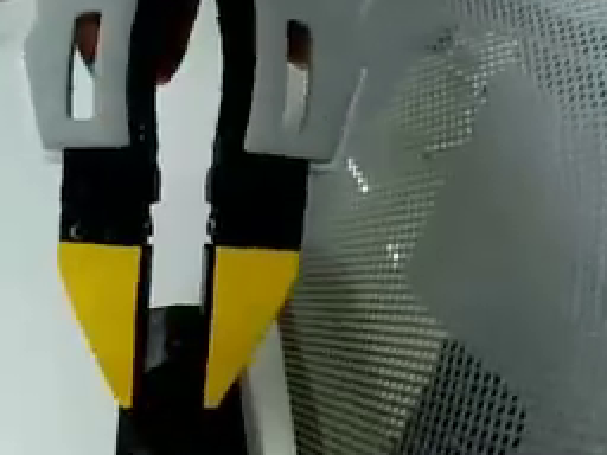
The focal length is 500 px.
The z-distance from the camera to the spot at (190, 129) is 35 centimetres.
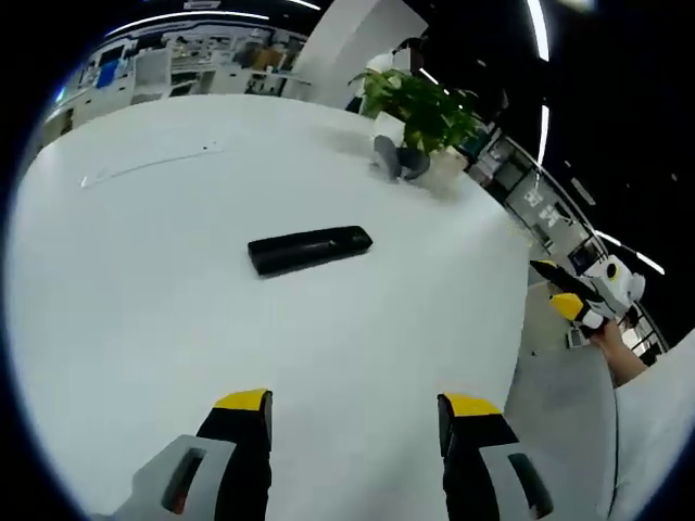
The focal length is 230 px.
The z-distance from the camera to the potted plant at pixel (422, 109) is 45 centimetres.
